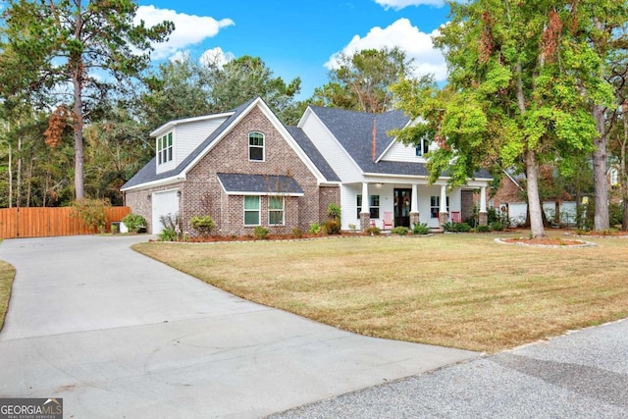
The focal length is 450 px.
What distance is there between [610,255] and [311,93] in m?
36.5

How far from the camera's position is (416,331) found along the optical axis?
5652 millimetres

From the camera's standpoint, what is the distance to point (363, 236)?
20703mm

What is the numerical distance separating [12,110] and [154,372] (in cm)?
2964

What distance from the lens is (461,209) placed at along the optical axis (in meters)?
28.2

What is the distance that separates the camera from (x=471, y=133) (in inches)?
669

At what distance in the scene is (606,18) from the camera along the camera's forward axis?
19.4 m

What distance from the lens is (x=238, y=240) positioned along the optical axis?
60.0ft

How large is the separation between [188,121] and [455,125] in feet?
39.7

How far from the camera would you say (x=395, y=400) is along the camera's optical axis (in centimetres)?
364

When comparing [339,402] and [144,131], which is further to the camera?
[144,131]

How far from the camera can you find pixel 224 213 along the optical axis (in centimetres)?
1961

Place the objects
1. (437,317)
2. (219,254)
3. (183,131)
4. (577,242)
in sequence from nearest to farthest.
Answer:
1. (437,317)
2. (219,254)
3. (577,242)
4. (183,131)

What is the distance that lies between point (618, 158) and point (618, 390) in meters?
32.0

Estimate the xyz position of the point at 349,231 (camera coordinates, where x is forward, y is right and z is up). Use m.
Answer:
(23.39, 1.87, -1.13)

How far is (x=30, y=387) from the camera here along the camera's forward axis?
3971 millimetres

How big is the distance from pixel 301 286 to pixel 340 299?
54.1 inches

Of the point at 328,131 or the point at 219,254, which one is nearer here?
the point at 219,254

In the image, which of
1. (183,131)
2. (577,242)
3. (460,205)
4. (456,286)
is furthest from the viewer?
(460,205)

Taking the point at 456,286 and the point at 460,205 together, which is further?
the point at 460,205

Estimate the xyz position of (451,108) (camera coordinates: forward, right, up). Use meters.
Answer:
(16.78, 5.17, 3.79)

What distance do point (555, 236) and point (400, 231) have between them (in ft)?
22.5

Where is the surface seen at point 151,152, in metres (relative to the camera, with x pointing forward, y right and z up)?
(34.56, -12.55, 4.40)
